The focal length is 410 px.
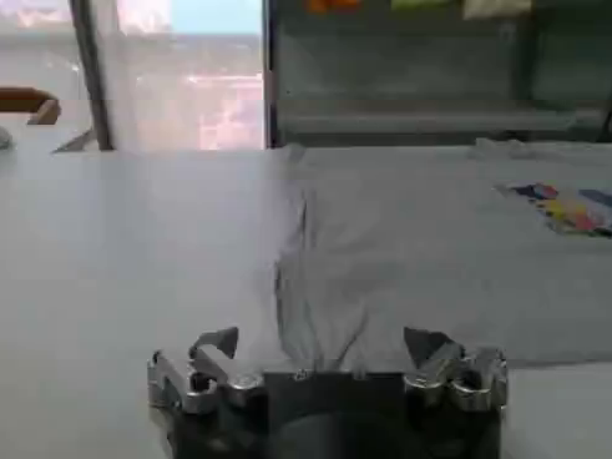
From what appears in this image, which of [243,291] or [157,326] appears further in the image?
[243,291]

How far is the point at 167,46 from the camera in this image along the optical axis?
157.9 centimetres

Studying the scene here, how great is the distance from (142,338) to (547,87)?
162.5cm

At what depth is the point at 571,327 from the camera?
27.3cm

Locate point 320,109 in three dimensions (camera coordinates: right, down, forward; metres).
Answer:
(0.045, -0.372, 1.273)

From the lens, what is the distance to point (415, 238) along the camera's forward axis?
1.267 feet

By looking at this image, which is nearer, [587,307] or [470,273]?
[587,307]

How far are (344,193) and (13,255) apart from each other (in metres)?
0.332

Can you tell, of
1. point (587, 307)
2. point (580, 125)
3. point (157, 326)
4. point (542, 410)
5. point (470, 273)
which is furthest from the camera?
point (580, 125)

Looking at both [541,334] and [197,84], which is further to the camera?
[197,84]

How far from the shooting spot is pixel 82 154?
604 mm

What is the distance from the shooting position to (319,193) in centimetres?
48.1

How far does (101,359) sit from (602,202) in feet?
1.720

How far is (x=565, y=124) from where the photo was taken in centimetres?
126.2

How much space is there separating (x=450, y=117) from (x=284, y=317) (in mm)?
1117

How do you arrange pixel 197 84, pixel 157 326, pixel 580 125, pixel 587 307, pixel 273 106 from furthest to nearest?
1. pixel 197 84
2. pixel 580 125
3. pixel 273 106
4. pixel 587 307
5. pixel 157 326

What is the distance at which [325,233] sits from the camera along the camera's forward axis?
15.30 inches

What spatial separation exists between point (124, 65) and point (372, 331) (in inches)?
66.65

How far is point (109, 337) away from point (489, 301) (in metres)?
0.259

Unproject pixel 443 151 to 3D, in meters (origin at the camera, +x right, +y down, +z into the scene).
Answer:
(0.215, -0.123, 0.653)

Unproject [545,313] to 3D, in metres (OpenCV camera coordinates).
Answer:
(0.164, 0.058, 0.285)

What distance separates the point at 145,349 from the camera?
243 millimetres

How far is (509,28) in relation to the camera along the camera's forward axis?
58.06 inches
